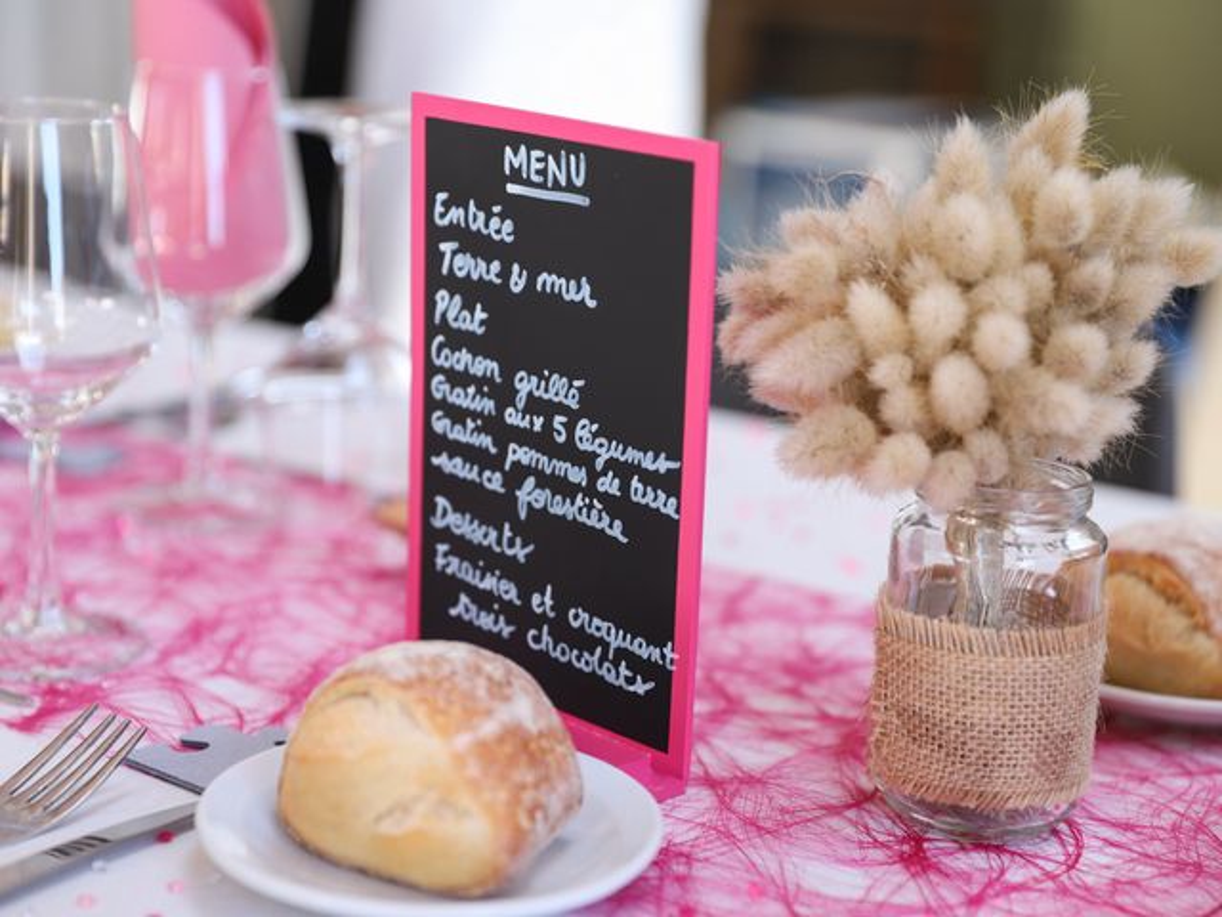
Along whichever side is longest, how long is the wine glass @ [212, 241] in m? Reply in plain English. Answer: Roughly 0.196m at its longest.
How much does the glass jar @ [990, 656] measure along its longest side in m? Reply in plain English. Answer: 0.113m, roughly.
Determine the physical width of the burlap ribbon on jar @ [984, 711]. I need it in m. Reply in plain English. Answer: The burlap ribbon on jar @ [984, 711]: about 0.069m.
